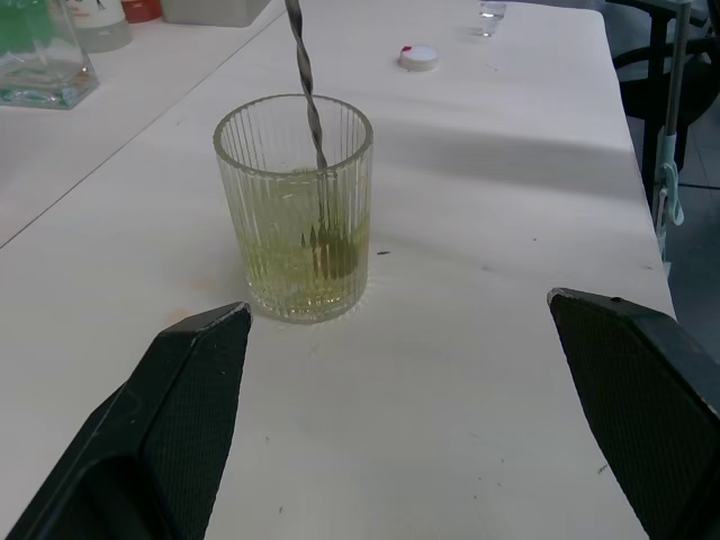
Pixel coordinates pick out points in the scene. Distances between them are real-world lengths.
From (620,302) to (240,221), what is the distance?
0.155m

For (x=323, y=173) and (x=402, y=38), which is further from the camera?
(x=402, y=38)

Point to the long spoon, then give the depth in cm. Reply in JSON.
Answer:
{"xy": [312, 113], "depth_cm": 21.2}

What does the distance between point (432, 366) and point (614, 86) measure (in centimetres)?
37.3

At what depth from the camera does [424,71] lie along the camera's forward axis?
447mm

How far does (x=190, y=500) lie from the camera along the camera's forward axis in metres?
0.067

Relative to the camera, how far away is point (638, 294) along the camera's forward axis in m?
0.253

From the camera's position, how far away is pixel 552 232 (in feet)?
0.943

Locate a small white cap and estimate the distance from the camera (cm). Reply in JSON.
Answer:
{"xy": [419, 55], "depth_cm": 44.8}

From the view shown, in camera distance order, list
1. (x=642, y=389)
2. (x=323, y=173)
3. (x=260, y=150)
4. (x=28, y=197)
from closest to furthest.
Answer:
1. (x=642, y=389)
2. (x=323, y=173)
3. (x=260, y=150)
4. (x=28, y=197)

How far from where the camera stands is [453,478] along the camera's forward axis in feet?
0.609

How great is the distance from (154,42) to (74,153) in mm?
215

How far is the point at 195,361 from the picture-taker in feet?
0.232

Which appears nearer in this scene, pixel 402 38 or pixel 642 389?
pixel 642 389

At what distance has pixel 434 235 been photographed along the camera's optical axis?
0.285 m

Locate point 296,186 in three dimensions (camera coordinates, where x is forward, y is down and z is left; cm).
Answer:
(17.3, -3.2, 2.5)

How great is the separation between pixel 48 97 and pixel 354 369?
361 mm

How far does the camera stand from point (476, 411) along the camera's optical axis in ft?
0.674

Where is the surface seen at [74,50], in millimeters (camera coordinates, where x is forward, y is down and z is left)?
(376, -188, 246)
